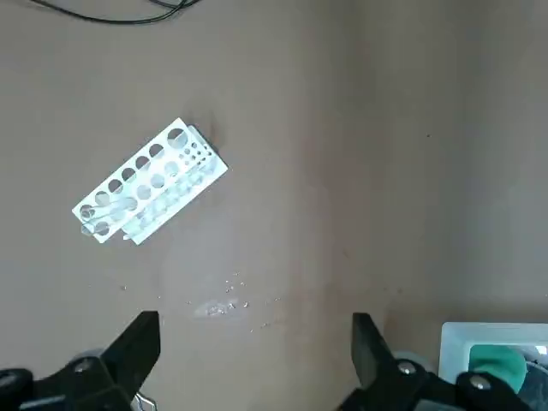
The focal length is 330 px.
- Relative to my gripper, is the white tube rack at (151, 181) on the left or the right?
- left
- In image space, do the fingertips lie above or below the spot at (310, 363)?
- above
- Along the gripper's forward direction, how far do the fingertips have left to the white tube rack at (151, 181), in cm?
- about 35.4 cm
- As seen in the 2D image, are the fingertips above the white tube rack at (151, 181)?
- no
